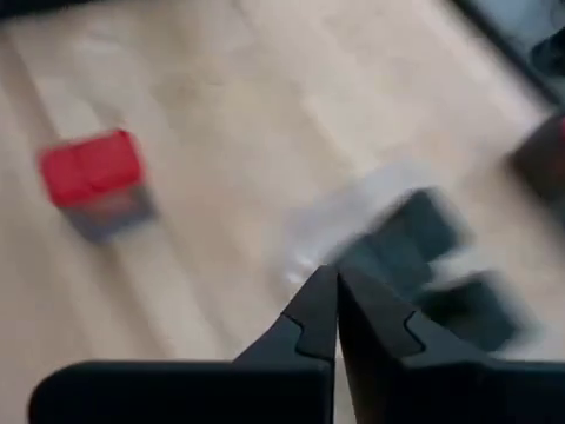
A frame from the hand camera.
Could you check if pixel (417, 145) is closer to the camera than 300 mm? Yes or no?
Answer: No
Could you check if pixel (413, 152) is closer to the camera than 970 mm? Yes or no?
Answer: Yes
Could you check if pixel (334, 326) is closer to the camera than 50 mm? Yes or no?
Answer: No
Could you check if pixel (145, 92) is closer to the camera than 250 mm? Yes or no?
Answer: No
